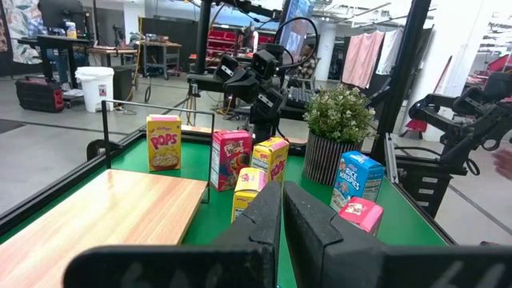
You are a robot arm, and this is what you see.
<question>how much further does the gripper need to advance to be level with the blue cereal box seen at column 360, row 175
Give it in centimetres.</question>
<answer>31.9 cm</answer>
<question>Based on this wrist cam shot, is the blue cereal box seen at column 360, row 175 left of where the TCP is now?</question>
<answer>No</answer>
